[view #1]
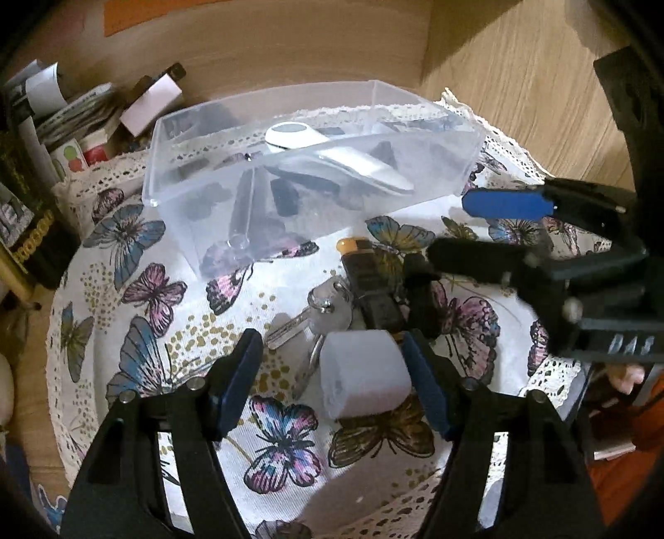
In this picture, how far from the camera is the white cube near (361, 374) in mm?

91

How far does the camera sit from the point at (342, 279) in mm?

158

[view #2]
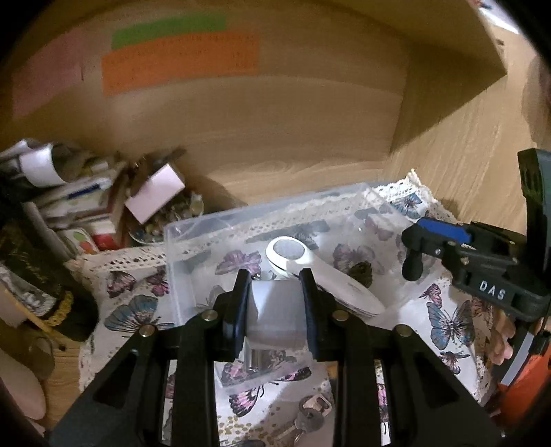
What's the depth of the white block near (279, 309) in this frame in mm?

95

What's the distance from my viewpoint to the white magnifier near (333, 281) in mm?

205

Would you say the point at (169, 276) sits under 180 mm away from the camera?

yes

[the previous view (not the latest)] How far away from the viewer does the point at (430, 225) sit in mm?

197

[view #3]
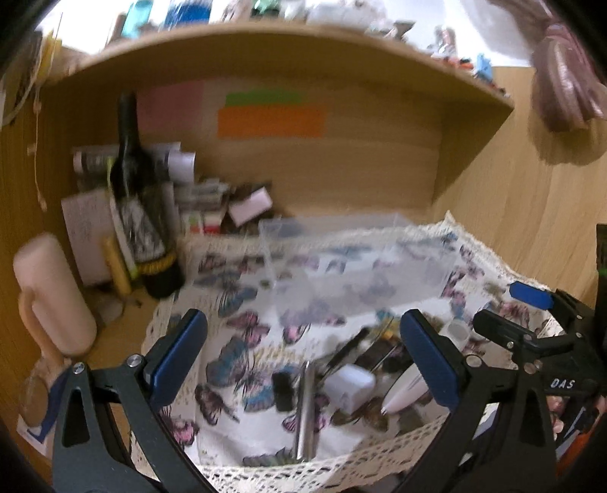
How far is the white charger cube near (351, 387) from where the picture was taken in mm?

164

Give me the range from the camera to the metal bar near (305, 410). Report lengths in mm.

166

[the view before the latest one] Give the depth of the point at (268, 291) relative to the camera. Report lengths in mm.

104

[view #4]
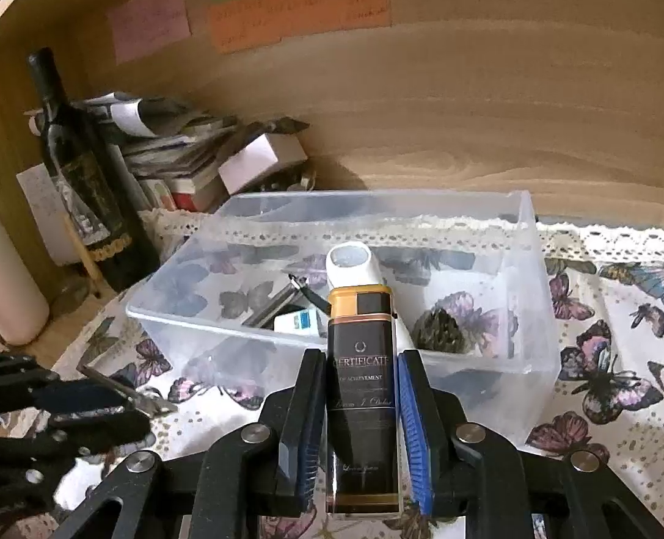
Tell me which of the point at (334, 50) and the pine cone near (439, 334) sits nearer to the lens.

pine cone near (439, 334)

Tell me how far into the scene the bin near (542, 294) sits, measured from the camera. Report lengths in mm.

167

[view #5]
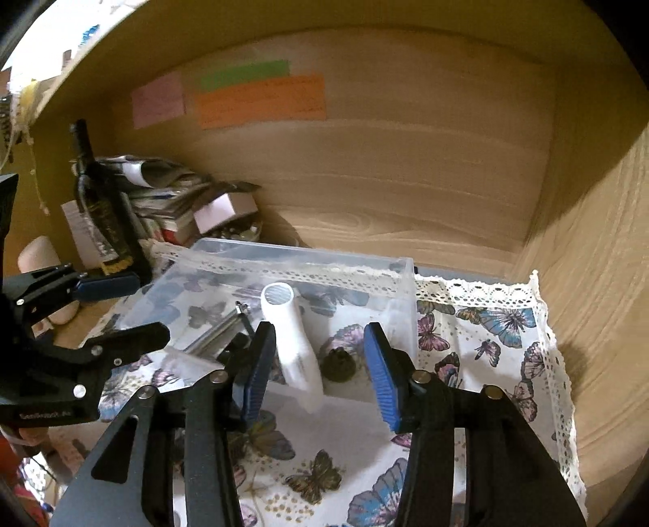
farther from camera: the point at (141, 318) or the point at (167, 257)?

point at (167, 257)

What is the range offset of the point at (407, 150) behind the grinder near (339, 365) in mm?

58

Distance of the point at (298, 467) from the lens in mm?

153

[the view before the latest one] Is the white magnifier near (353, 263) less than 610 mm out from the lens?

yes

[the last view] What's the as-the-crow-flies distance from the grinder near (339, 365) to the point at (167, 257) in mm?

305

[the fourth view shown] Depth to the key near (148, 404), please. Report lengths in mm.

172

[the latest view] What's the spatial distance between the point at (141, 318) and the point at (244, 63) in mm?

343

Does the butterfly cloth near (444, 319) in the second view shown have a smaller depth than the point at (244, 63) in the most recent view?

yes

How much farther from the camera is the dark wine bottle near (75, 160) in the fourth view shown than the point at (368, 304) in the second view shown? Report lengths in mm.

106

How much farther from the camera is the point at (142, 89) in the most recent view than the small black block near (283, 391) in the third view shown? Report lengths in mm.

94

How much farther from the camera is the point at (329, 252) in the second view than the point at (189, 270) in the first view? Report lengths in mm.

119

